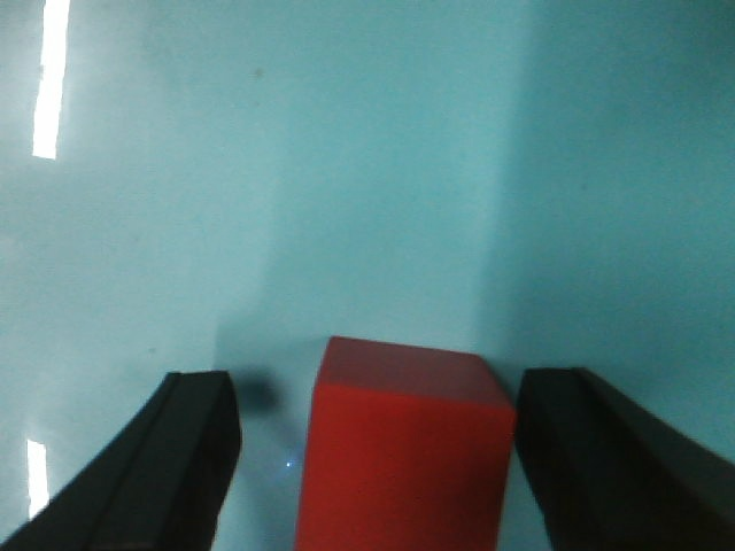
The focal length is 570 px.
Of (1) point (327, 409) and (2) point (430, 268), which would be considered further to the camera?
(2) point (430, 268)

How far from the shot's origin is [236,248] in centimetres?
12.4

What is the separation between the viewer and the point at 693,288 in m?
0.125

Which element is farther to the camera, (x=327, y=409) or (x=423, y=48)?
(x=423, y=48)

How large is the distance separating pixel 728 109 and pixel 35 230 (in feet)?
0.494

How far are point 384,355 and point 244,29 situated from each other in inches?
2.91

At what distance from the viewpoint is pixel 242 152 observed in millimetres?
122

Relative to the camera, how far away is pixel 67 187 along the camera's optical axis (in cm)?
12.4

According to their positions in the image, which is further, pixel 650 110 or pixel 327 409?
pixel 650 110

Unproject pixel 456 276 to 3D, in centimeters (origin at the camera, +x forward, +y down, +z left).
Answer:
(12.3, 0.4, -2.0)

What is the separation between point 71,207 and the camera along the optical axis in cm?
12.4

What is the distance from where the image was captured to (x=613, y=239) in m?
0.124

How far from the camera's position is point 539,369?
117mm

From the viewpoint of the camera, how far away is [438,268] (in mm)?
123

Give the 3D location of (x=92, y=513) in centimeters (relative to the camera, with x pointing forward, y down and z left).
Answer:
(7.3, 3.3, 3.5)

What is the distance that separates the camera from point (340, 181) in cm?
12.2

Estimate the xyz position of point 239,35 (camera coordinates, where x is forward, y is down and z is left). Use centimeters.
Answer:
(11.9, -4.6, 2.7)

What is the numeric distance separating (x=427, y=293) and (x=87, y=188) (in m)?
0.077

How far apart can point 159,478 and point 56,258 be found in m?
0.066

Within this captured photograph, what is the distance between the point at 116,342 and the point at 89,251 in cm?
2.1

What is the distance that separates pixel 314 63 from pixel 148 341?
0.071m
